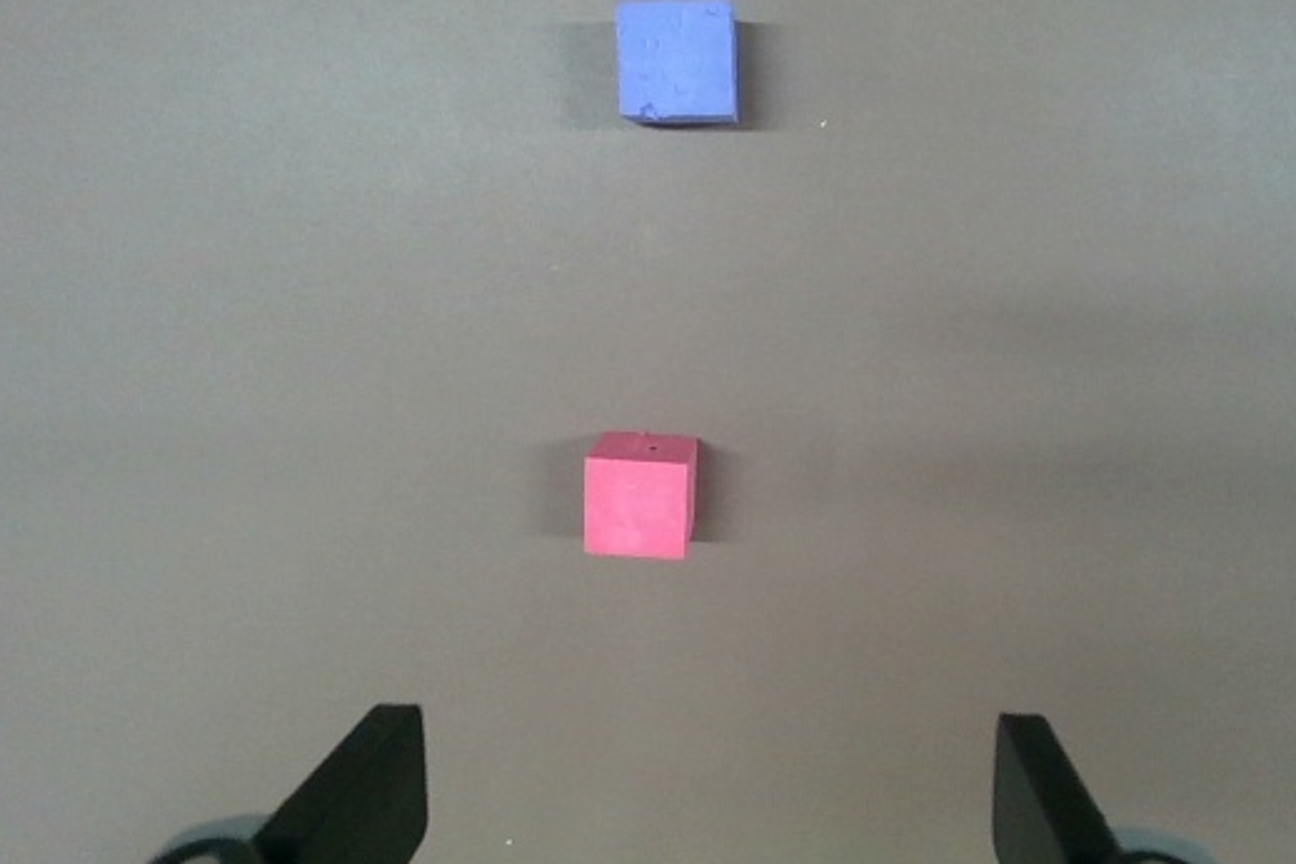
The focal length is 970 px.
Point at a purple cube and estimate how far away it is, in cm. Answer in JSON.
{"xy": [677, 58], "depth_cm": 51.3}
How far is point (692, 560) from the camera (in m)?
0.63
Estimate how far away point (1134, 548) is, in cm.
62.9
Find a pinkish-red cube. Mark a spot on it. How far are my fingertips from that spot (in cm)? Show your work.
Where the fingertips would meet: pixel (711, 768), depth ≈ 16.4 cm
Pinkish-red cube: pixel (643, 495), depth ≈ 56.5 cm
Forward = object depth - fingertip depth = 56.5 - 16.4 = 40.1 cm
Right of the fingertips ≈ -6.5 cm
Down from the fingertips ≈ -0.8 cm
Total distance = √(forward² + right² + down²) = √(40.1² + (-6.5)² + (-0.8)²) = 40.6 cm
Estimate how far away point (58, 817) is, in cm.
67.8
